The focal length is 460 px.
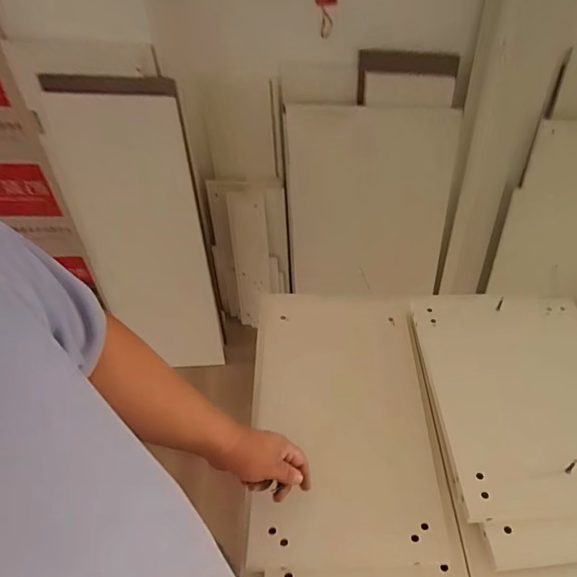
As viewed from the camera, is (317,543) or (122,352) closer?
(122,352)

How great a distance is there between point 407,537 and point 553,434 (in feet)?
0.95

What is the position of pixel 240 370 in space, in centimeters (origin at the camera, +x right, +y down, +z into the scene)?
(-18.7, 36.0, 192.1)

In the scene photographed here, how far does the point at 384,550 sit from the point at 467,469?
0.17 metres

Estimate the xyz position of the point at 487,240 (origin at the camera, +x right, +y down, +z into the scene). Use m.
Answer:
(0.935, -0.206, 2.123)

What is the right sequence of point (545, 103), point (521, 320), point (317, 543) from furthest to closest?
1. point (545, 103)
2. point (521, 320)
3. point (317, 543)

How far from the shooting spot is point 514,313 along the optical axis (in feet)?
2.91

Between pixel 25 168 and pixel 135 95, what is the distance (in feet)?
2.59

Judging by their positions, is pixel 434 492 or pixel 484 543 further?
pixel 434 492

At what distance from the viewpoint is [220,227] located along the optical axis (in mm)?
1921

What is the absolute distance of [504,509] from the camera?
57.9cm

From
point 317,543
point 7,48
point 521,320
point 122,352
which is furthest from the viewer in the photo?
point 7,48

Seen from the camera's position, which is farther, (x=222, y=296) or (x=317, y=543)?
(x=222, y=296)

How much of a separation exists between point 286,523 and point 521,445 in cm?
38.1

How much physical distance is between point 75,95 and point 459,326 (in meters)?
1.22

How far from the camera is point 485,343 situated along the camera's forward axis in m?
0.82

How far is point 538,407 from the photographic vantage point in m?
0.69

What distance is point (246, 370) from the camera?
1924 mm

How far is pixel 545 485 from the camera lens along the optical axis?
1.951 feet

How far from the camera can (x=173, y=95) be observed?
56.33 inches

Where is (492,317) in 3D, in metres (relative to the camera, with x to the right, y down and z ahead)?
(0.410, 0.062, 0.878)

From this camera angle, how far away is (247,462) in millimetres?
562

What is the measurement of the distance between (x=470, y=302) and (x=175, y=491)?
0.74m
